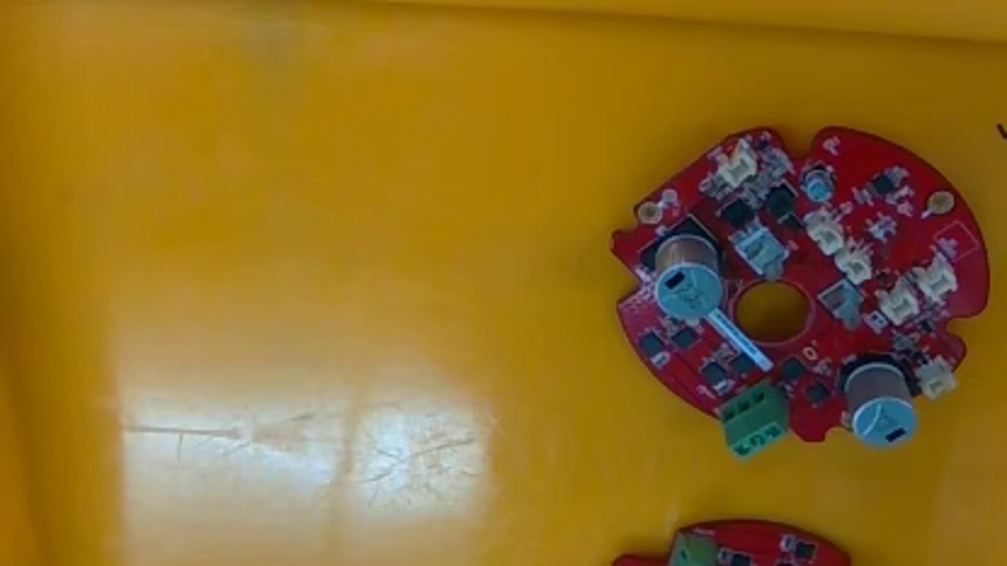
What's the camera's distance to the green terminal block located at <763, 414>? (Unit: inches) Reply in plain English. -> The green terminal block located at <763, 414> appears at a camera distance of 9.9 inches.
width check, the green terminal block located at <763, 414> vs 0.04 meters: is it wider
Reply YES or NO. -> NO
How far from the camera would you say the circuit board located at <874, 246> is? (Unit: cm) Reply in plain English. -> Seen from the camera, the circuit board located at <874, 246> lies at a depth of 23.3 centimeters.
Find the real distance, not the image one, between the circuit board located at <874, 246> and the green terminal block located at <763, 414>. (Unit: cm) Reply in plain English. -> The Euclidean distance from the circuit board located at <874, 246> to the green terminal block located at <763, 414> measures 5.4 centimeters.
